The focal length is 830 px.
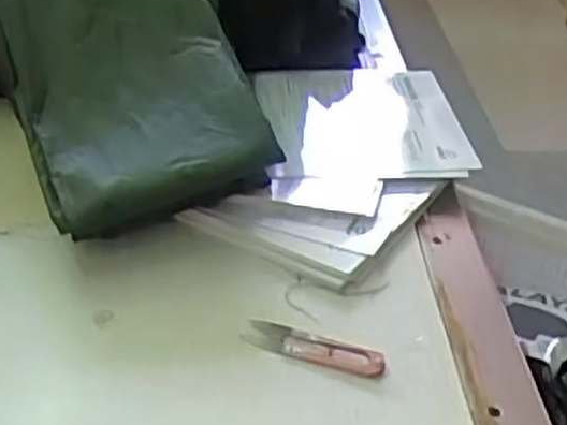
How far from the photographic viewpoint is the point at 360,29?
35.94 inches

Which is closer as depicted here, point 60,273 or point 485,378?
point 485,378

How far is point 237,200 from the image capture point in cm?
69.0

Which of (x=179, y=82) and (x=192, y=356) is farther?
(x=179, y=82)

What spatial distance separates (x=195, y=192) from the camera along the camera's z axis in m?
0.655

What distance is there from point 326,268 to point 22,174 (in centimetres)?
27.9

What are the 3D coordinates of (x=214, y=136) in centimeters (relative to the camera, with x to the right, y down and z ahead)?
(-5.4, -5.9, 64.9)

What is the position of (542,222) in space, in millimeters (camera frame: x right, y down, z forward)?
(464, 18, 1475)

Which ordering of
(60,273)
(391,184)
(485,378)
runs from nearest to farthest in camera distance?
(485,378), (60,273), (391,184)

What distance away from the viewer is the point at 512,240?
4.941 ft

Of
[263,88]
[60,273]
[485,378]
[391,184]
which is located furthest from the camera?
[263,88]

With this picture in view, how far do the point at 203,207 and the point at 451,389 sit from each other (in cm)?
25.2

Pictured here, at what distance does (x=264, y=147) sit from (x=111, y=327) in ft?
0.581

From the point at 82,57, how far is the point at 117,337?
266mm

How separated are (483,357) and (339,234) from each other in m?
0.152

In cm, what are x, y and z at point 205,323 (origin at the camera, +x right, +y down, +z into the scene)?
(-5.5, 7.9, 59.8)

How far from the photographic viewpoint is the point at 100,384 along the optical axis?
0.547m

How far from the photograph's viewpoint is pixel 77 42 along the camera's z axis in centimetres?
72.8

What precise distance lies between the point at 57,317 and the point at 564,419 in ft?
3.335

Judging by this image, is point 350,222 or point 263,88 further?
point 263,88

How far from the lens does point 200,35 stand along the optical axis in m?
0.721

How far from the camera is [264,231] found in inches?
26.45

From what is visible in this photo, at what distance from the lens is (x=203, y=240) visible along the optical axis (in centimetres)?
66.8
